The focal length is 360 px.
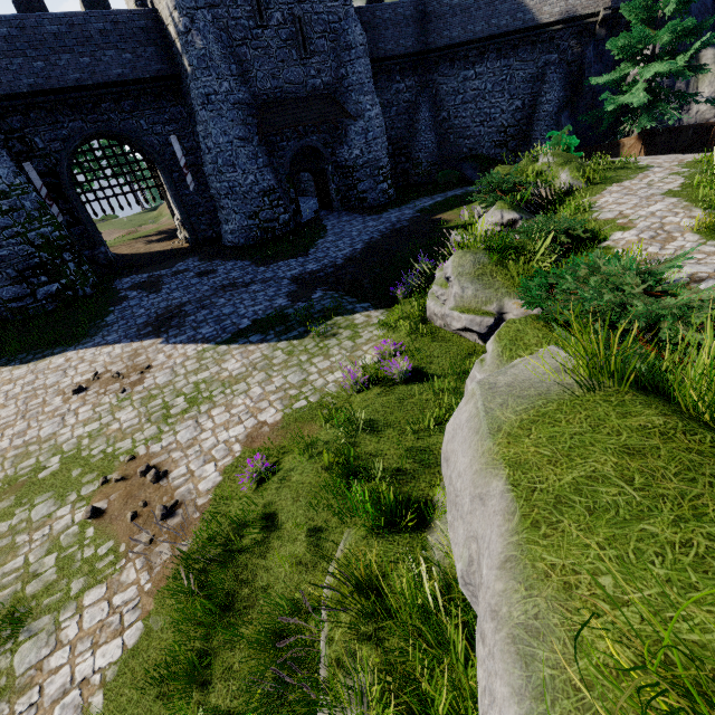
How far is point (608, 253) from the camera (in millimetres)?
7617

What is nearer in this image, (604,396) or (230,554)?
(604,396)

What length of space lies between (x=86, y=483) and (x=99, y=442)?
1.17 m

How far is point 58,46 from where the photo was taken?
16312 millimetres

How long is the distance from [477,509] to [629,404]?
1351 millimetres

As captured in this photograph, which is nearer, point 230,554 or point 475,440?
point 475,440

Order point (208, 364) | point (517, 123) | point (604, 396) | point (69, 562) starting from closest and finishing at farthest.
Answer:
point (604, 396), point (69, 562), point (208, 364), point (517, 123)

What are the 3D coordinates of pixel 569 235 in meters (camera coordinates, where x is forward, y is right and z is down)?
(8.46, 5.01, -2.90)

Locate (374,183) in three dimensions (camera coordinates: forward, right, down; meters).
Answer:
(24.16, 1.17, -11.74)

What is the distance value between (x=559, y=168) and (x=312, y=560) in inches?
620

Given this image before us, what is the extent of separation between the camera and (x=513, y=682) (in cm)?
170

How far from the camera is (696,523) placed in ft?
5.72

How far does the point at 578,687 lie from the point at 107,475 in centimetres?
849

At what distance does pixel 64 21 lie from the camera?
16.1 m

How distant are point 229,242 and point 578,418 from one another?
2219 cm

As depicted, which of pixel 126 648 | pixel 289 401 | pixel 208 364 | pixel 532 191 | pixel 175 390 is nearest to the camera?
pixel 126 648

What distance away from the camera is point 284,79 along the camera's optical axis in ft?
64.1

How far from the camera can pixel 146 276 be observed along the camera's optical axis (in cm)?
1905

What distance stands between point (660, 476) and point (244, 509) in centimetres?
541

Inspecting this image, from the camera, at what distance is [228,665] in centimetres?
443

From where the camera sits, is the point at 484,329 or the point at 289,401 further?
the point at 289,401

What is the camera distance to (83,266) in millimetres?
18000

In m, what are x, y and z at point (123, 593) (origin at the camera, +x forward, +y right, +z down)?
(5.36, -3.51, 3.54)
